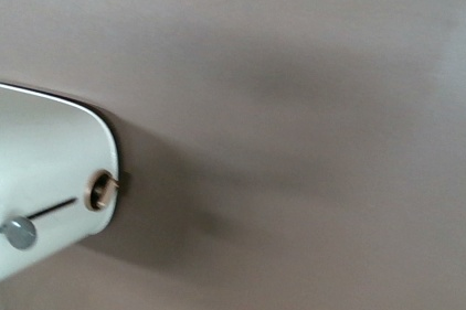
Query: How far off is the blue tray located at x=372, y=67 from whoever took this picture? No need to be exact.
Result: blue tray not found
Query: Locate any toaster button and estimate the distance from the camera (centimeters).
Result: x=19, y=234, 29 centimeters
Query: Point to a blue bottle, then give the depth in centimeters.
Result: blue bottle not visible
